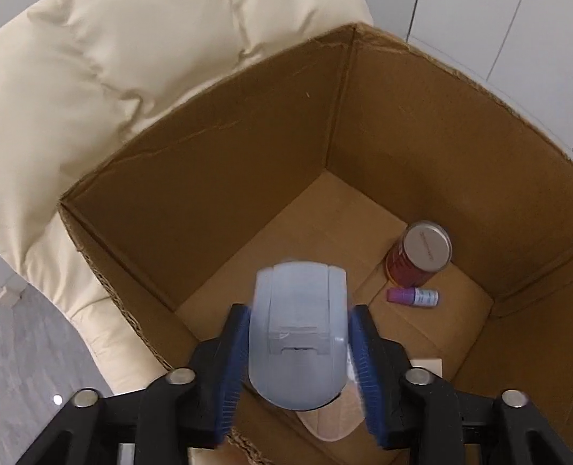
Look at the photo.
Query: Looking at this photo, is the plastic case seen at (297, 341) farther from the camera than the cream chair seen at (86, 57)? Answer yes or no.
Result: no
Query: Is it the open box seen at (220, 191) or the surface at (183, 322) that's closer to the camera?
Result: open box seen at (220, 191)
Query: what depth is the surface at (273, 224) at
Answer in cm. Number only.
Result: 38.9
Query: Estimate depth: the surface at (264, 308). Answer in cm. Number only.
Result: 12.4
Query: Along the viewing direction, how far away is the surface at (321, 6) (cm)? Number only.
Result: 31.0
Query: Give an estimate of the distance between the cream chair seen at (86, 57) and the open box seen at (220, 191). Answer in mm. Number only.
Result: 179
